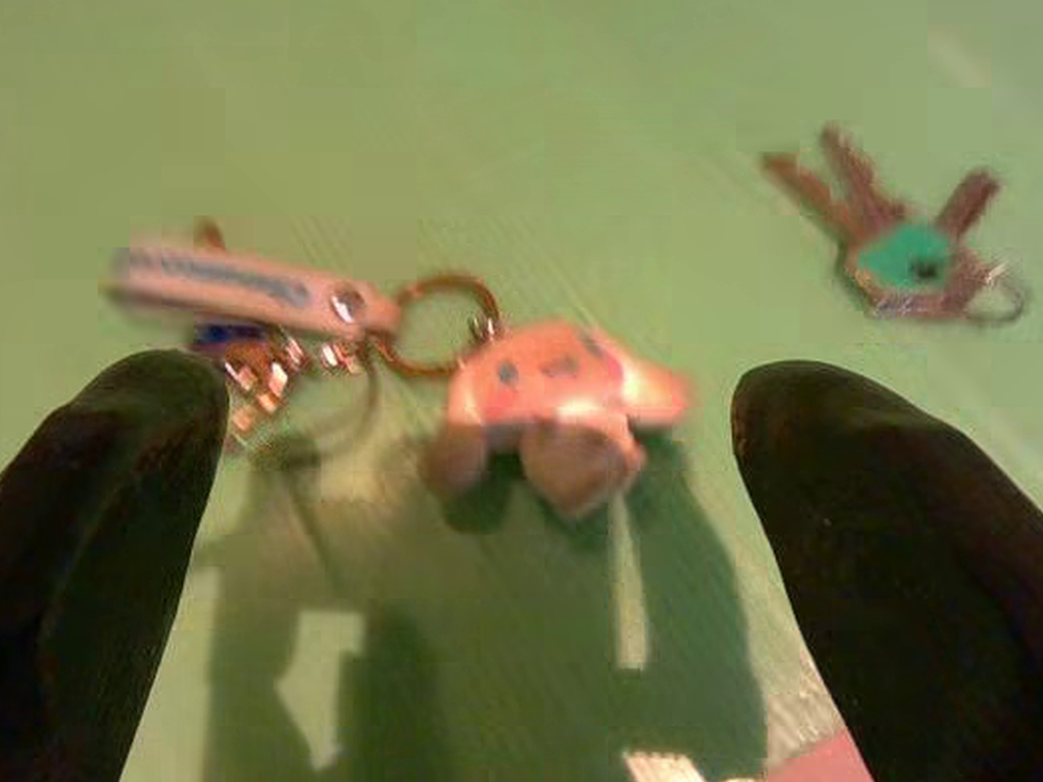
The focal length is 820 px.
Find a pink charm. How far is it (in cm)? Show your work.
Pixel: (551, 391)
Edges: (449, 390), (644, 455)
Size in the image = sqrt((644 - 449)^2 + (455 - 390)^2) = 206 px
True size: about 3.4 cm
Distance = focal length * true size / size in the image = 820 * 3.4 / 206 = 13.5 cm
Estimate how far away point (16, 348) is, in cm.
17.8
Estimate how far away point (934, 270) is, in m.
0.161
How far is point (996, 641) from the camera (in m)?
0.060
